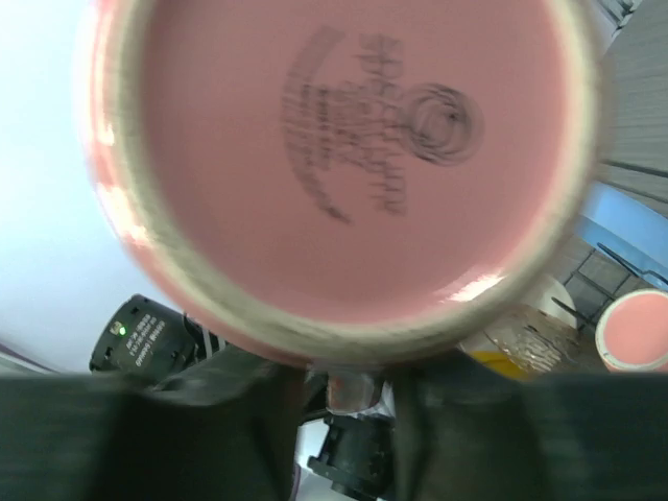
1. Seen from the camera, does the light blue plate at x=634, y=235 have to move closer or farther to get over to the plain salmon mug at x=341, y=143?
[1] closer [2] farther
[1] closer
2. left or right: which way does the light blue plate at x=634, y=235 go to reach the plain salmon mug at x=341, y=143?
[1] right [2] left
[2] left
3. Select down or up: on screen, which way is the plain salmon mug at x=341, y=143 from the light blue plate at x=634, y=235?
[1] up [2] down
[1] up
